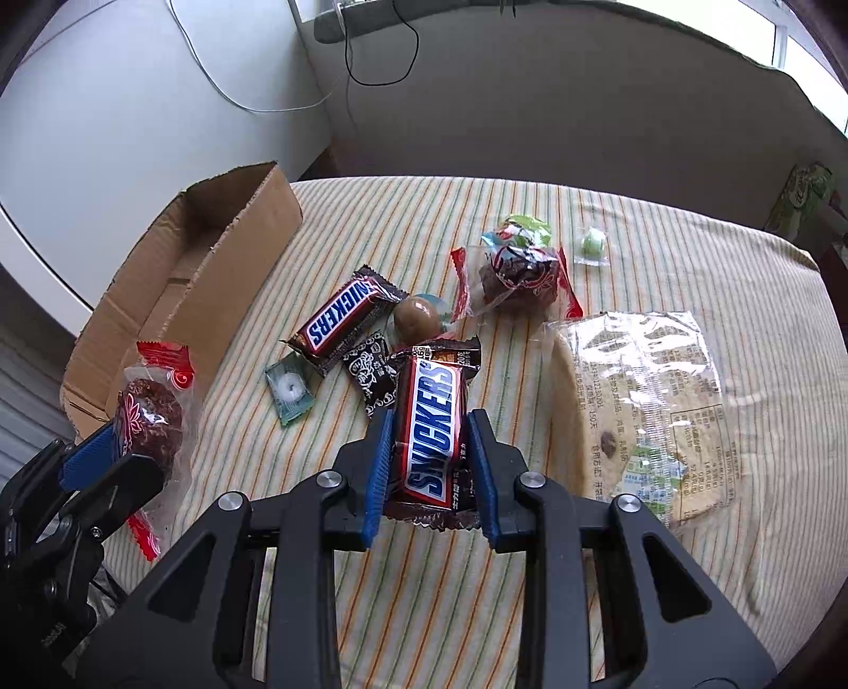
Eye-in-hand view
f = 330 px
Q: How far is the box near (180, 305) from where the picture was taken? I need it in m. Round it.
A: 0.15 m
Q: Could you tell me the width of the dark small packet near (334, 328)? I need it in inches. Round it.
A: 1 in
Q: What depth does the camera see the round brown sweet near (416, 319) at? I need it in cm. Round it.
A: 18 cm
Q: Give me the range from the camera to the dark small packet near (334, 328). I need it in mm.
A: 182 mm
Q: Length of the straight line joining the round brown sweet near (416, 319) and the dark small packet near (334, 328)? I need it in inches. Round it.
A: 2 in
